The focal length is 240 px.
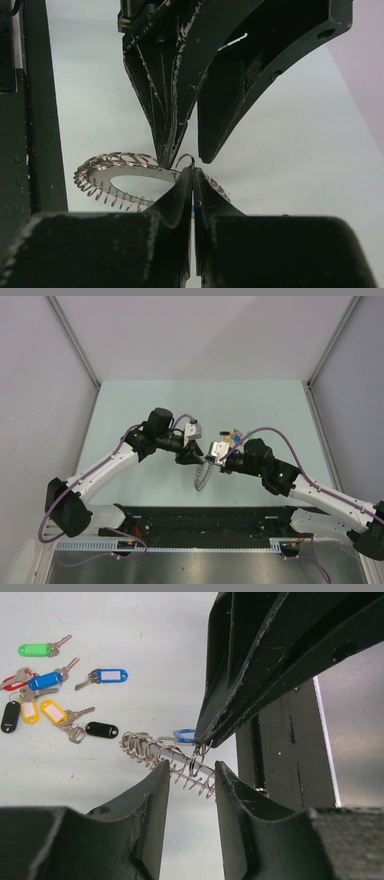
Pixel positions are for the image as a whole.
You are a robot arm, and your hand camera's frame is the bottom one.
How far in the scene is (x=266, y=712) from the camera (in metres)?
0.404

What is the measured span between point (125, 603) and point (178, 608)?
0.323 feet

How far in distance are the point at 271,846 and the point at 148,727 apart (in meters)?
0.333

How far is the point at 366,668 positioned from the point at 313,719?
0.178 m

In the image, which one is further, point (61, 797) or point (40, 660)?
point (40, 660)

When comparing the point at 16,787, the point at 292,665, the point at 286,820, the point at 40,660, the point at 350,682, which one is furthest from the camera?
the point at 350,682

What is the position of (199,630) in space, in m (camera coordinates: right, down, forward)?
(0.011, -0.202, 0.439)

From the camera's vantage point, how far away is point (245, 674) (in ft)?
0.324

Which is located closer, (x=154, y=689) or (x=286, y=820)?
(x=286, y=820)

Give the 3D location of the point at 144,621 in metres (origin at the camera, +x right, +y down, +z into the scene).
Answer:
(-0.091, -0.213, 0.427)

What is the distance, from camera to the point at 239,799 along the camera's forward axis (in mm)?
87

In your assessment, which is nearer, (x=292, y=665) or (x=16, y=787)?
(x=292, y=665)

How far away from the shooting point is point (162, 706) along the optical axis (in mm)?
384

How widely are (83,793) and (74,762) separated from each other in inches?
1.88

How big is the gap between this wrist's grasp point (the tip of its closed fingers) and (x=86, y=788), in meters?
0.243

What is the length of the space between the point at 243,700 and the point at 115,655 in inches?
13.88

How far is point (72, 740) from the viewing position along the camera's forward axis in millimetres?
347

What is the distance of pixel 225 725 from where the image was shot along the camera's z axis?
0.120 m

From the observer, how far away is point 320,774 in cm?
38.2

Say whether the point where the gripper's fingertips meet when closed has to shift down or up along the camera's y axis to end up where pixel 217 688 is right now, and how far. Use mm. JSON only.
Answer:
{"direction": "up", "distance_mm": 44}

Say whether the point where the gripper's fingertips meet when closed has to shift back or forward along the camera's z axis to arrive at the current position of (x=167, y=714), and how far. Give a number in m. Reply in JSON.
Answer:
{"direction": "forward", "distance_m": 0.232}

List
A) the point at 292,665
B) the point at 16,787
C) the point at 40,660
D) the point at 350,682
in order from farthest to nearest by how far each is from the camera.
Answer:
the point at 350,682 → the point at 40,660 → the point at 16,787 → the point at 292,665

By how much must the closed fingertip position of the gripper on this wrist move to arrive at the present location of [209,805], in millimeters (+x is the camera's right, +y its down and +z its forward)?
(25, 84, 199)

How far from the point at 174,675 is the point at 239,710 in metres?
0.310

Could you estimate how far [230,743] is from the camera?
1.252ft

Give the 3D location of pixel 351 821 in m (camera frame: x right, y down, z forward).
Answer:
(0.023, 0.012, 0.034)

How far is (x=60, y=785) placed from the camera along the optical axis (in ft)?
1.076
